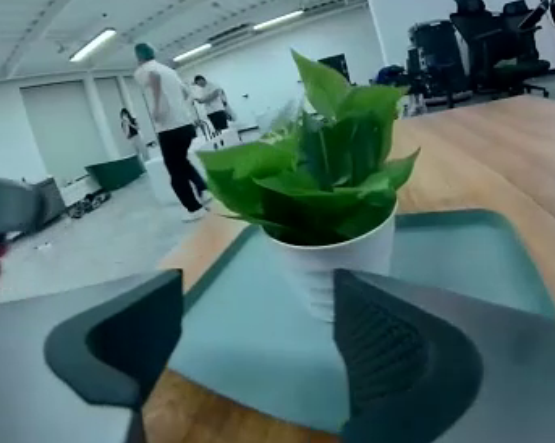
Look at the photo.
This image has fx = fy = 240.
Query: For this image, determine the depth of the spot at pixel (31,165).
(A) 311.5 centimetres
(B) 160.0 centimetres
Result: (A) 311.5 centimetres
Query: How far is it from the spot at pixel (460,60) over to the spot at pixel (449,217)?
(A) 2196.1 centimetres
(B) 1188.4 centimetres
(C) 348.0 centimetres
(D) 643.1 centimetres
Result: (C) 348.0 centimetres
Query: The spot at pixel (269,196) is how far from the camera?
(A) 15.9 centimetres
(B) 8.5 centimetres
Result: (A) 15.9 centimetres
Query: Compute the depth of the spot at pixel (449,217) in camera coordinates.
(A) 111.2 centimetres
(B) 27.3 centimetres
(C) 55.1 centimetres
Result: (B) 27.3 centimetres
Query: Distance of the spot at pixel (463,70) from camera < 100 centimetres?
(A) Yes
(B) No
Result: (B) No
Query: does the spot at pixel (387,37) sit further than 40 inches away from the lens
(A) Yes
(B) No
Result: (A) Yes
